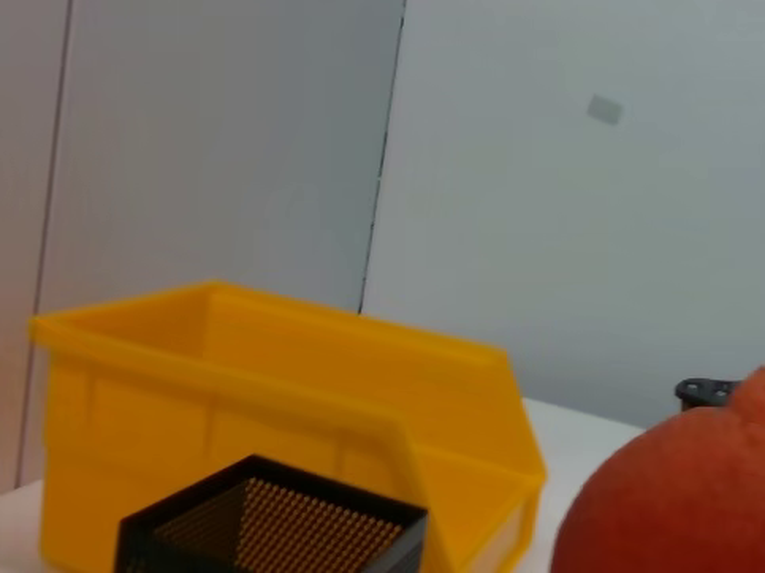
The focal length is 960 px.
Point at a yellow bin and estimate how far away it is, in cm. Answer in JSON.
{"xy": [178, 383], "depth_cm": 42.0}
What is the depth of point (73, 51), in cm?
52.1
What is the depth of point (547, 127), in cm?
90.1
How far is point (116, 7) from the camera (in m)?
0.545
